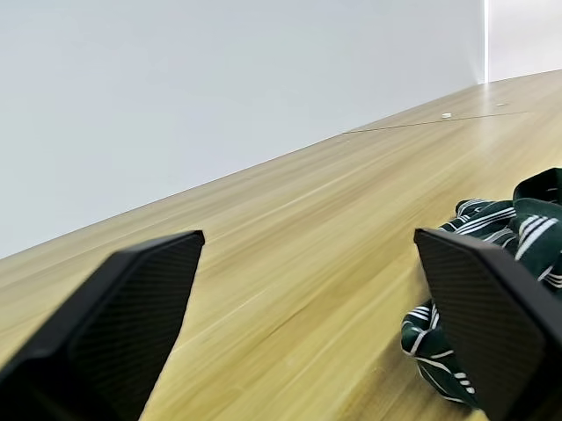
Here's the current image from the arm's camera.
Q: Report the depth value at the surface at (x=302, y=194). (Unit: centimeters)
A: 46.0 centimeters
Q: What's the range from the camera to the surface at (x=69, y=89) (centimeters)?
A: 49.4 centimeters
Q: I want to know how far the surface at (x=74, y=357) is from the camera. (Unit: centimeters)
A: 4.5 centimeters
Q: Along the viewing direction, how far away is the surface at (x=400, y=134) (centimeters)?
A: 71.3 centimeters
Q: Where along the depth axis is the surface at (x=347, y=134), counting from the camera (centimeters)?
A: 82.6 centimeters
